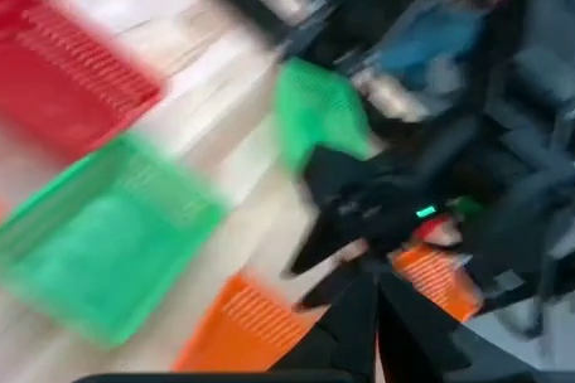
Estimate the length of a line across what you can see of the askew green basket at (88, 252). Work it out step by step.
Physical span ~ 15.6 cm
Edges: (41, 309), (157, 155)
Span in the image = sqrt((157 - 41)**2 + (309 - 155)**2) = 193 px
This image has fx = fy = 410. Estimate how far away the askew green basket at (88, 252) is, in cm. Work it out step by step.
Distance = focal length * physical span / span in the image = 410 * 15.6 / 193 = 33.1 cm
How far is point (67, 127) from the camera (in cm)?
38.0
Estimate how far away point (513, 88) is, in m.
0.270
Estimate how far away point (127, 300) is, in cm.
34.6
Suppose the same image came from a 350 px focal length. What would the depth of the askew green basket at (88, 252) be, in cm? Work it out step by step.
Distance = focal length * physical span / span in the image = 350 * 15.6 / 193 = 28.3 cm
